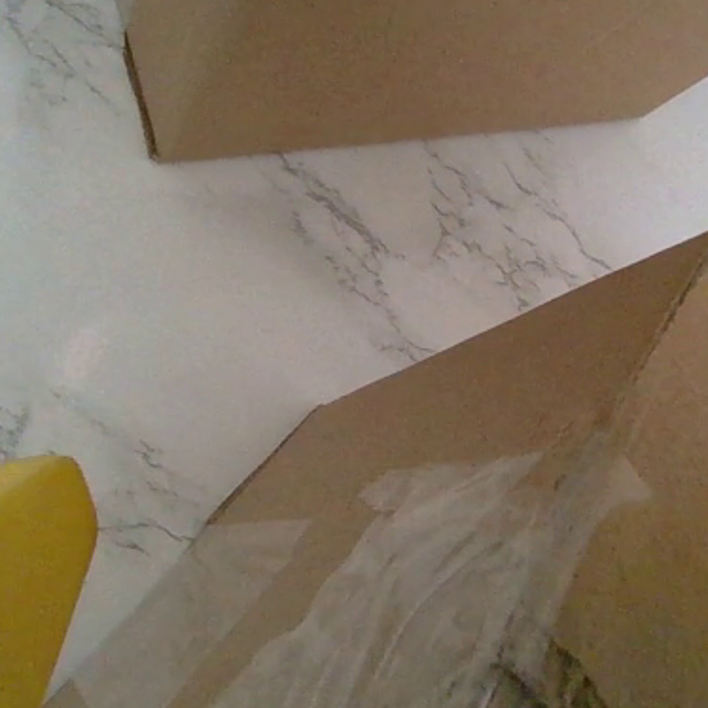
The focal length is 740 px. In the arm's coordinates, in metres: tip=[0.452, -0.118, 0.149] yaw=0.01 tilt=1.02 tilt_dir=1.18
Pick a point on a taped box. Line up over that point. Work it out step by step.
Taped box: pixel (566, 521)
Going straight down, the gripper lands at: (464, 502)
Gap right in the picture ≈ -0.003 m
Gap up in the picture ≈ -0.003 m
Picture right, in the arm's axes = (cos(yaw), sin(yaw)) = (cos(0.01), sin(0.01)) = (1.000, 0.010)
Picture up, in the arm's axes = (-sin(yaw), cos(yaw)) = (-0.010, 1.000)
Move = gap right × picture right + gap up × picture up = -0.003 × (1.000, 0.010) + (-0.003) × (-0.010, 1.000) = (-0.003, -0.003) m
New position = tip + move = (0.452, -0.118) + (-0.003, -0.003) = (0.449, -0.121) m
Length of the move = √((-0.003)² + (-0.003)²) = 0.004 m
Lined up to begin with (within 0.02 m)? 0.004 < 0.02, so yes
